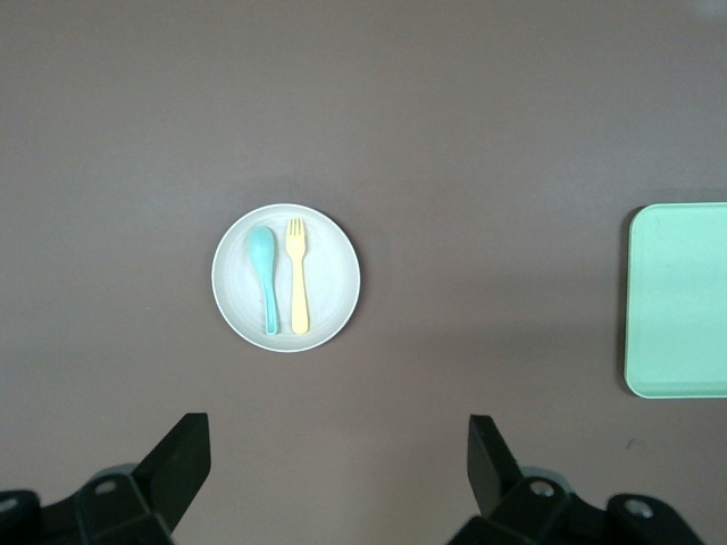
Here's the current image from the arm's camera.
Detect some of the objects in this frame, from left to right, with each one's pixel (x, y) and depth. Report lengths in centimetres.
1. blue spoon: [260, 240], 58.5 cm
2. yellow fork: [295, 240], 59.1 cm
3. white plate: [332, 267], 60.0 cm
4. mint green tray: [676, 333], 59.5 cm

